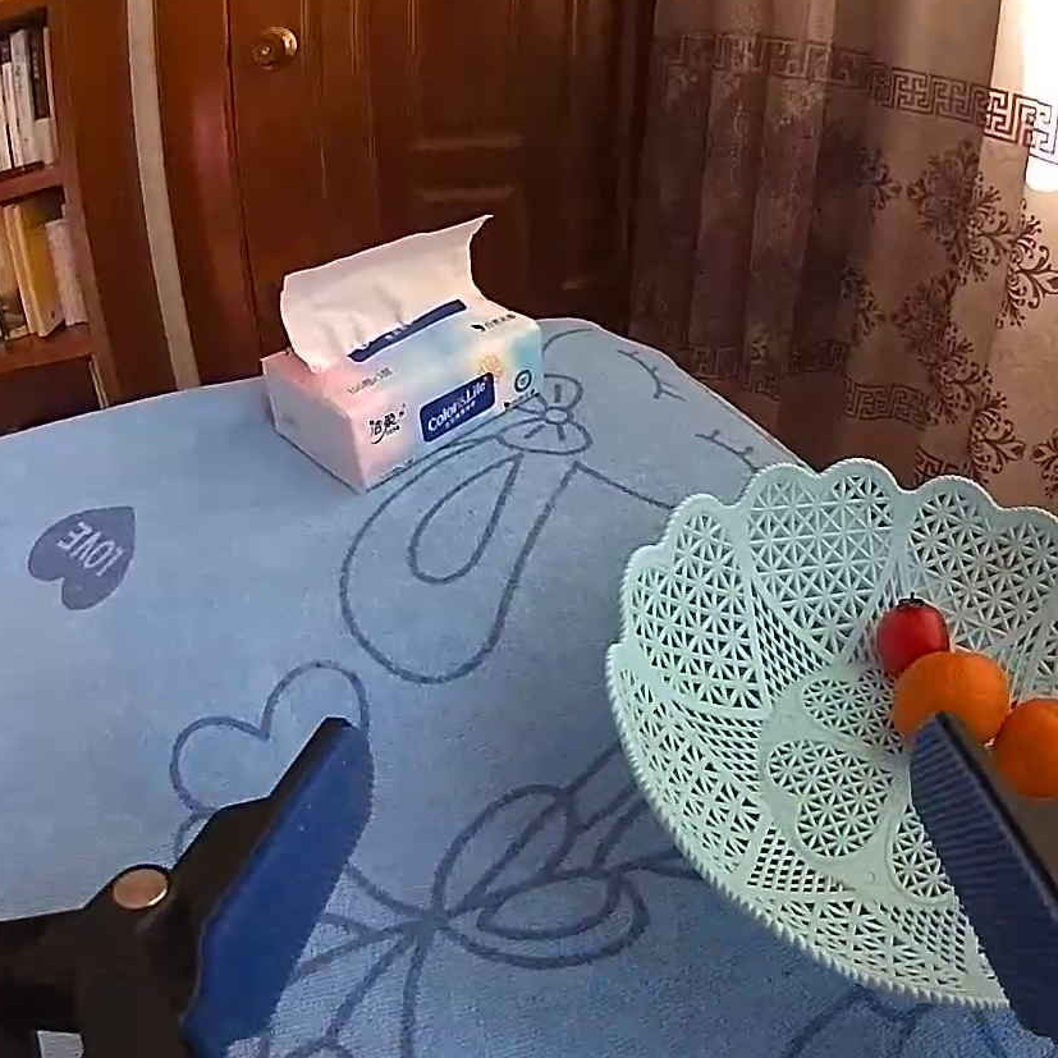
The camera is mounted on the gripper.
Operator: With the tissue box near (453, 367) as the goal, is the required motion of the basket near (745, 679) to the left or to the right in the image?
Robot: left
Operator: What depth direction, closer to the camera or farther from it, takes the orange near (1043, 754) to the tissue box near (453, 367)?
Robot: farther
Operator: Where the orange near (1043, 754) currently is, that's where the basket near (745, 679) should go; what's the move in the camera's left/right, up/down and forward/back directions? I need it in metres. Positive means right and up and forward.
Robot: [+0.093, -0.019, -0.049]
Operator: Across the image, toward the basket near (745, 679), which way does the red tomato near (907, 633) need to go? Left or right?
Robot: left
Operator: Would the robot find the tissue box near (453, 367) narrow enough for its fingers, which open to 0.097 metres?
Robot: Yes.
